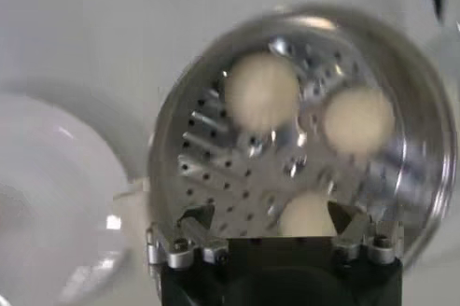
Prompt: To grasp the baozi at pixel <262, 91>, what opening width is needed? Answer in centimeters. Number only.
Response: 7.3

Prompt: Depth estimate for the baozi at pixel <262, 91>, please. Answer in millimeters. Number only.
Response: 288

